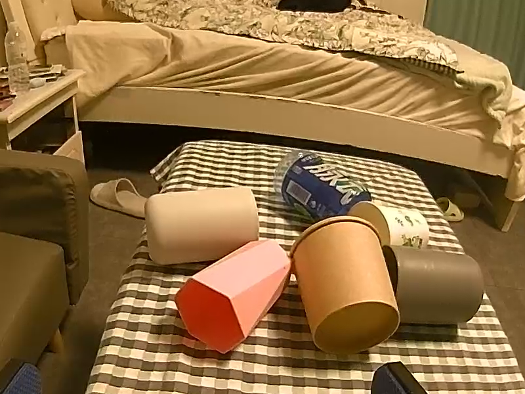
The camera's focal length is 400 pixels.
**In this picture, how far from the camera is the brown paper cup located at (338, 257)? Answer in centimetres. Answer in a sentence.**
The camera sees the brown paper cup located at (338, 257) at a depth of 30.9 cm.

**How long is it, the brown paper cup located at (338, 257)? Answer in centimetres. Answer in a sentence.**
The estimated length of the brown paper cup located at (338, 257) is 11.5 cm.

